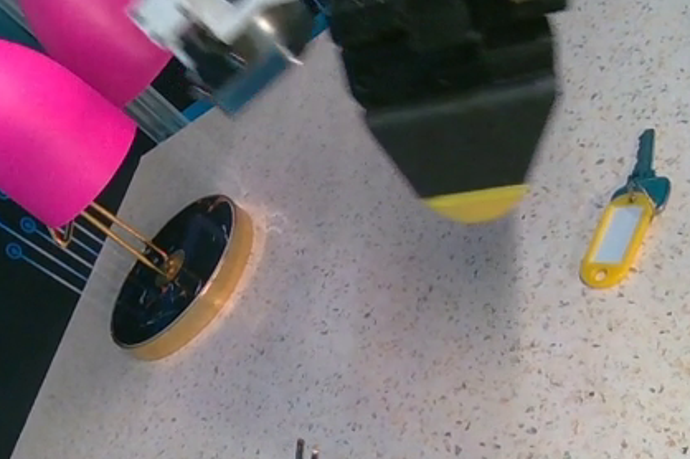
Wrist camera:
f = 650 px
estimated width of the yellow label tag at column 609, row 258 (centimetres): 2
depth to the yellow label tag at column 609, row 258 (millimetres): 279
